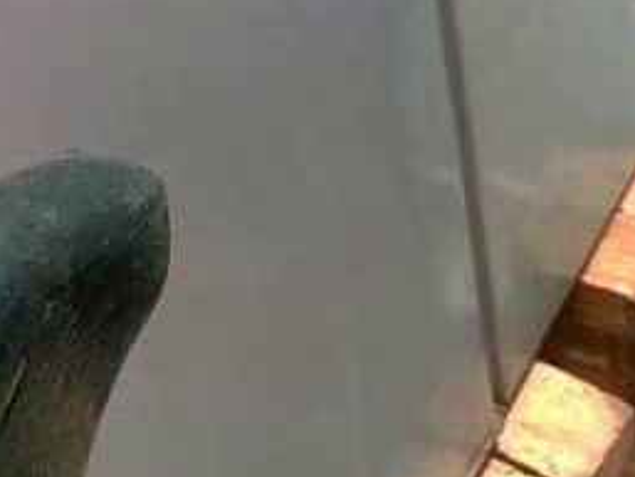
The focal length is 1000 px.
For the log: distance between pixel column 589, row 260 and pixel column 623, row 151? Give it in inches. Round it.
4 in.
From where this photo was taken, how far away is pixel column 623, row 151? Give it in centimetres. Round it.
93 cm.
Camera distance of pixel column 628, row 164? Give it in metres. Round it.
0.95 m.
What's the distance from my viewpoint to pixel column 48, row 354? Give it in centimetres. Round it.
8 cm.
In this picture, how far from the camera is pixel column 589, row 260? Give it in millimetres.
916 mm.
